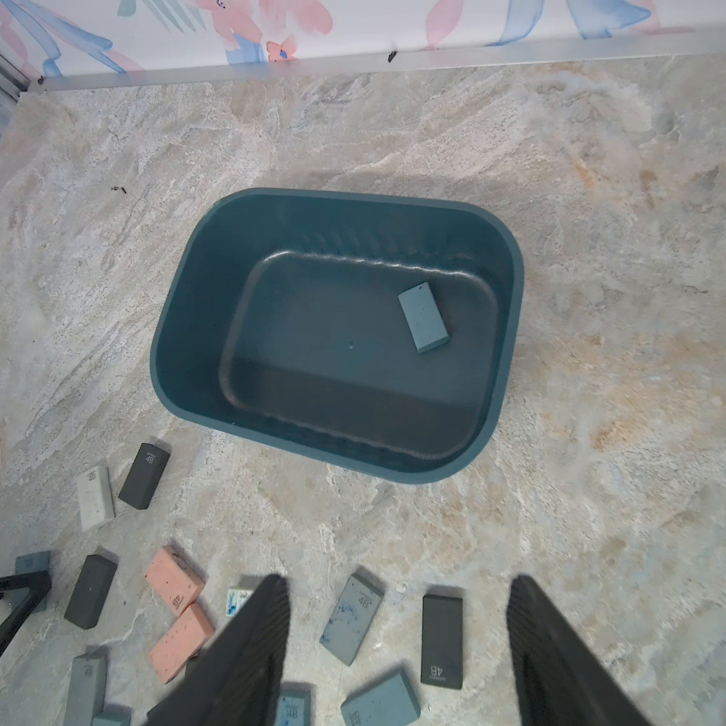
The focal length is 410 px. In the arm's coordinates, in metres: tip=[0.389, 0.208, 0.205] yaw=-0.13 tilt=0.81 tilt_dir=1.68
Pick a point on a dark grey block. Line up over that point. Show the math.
Dark grey block: at (352, 617)
Going straight down, the gripper lands at: (473, 543)
Offset right in the image: about -0.079 m
Offset up in the image: about -0.043 m
Image right, in the arm's axes = (cos(yaw), sin(yaw)) = (cos(-0.13), sin(-0.13)) = (0.992, -0.130)
Image up, in the arm's axes = (-sin(yaw), cos(yaw)) = (0.130, 0.992)
Move = offset right * image right + offset up * image up = -0.079 * (0.992, -0.130) + (-0.043) * (0.130, 0.992) = (-0.084, -0.032) m
Target = tip + move = (0.389, 0.208) + (-0.084, -0.032) = (0.305, 0.176) m
Distance to move = sqrt((-0.084)^2 + (-0.032)^2) = 0.090 m
Lined up before moving (within 0.02 m)? 0.090 >= 0.02, so no
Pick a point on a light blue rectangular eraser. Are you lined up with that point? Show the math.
Light blue rectangular eraser: at (429, 333)
Going straight down, the gripper lands at: (473, 543)
Offset right in the image: about -0.023 m
Offset up in the image: about 0.132 m
Image right, in the arm's axes = (cos(yaw), sin(yaw)) = (cos(-0.13), sin(-0.13)) = (0.992, -0.130)
Image up, in the arm's axes = (-sin(yaw), cos(yaw)) = (0.130, 0.992)
Move = offset right * image right + offset up * image up = -0.023 * (0.992, -0.130) + 0.132 * (0.130, 0.992) = (-0.006, 0.134) m
Target = tip + move = (0.389, 0.208) + (-0.006, 0.134) = (0.383, 0.342) m
Distance to move = sqrt((-0.006)^2 + 0.134^2) = 0.134 m
Lined up (within 0.02 m)? 0.134 >= 0.02, so no
